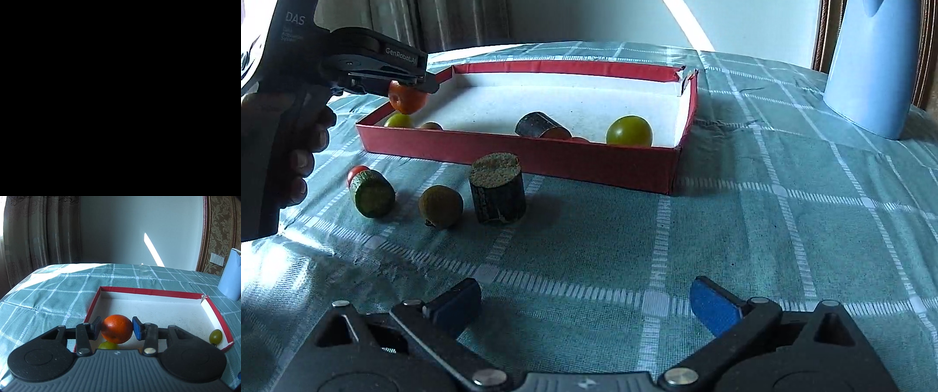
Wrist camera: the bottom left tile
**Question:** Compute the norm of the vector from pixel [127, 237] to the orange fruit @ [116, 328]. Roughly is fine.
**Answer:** roughly 40 inches

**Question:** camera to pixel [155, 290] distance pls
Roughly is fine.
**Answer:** roughly 11 inches

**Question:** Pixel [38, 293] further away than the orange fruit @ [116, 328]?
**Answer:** yes

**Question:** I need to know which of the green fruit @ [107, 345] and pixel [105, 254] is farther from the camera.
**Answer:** pixel [105, 254]

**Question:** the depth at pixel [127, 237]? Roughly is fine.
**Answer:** roughly 39 inches

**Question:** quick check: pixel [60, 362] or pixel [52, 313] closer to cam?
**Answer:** pixel [60, 362]

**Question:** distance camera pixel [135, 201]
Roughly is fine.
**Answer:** roughly 31 inches

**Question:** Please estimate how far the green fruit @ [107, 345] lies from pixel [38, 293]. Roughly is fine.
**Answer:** roughly 11 inches

